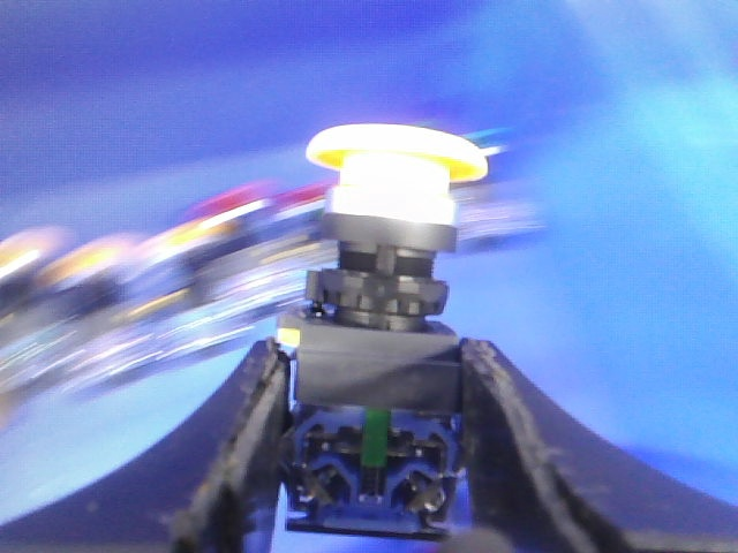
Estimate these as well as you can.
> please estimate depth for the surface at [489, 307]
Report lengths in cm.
Around 38.2 cm.
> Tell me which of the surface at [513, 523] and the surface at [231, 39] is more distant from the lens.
The surface at [231, 39] lies farther out.
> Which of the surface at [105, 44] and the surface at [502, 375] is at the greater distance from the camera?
the surface at [105, 44]
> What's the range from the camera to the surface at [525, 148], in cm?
It's 33.9 cm away.
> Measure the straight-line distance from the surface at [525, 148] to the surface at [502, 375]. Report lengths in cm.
26.7 cm
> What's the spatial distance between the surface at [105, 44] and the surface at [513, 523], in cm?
About 29.1 cm apart.
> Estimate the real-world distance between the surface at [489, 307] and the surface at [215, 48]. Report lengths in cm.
The distance is about 23.3 cm.
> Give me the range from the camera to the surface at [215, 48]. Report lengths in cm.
Around 31.0 cm.
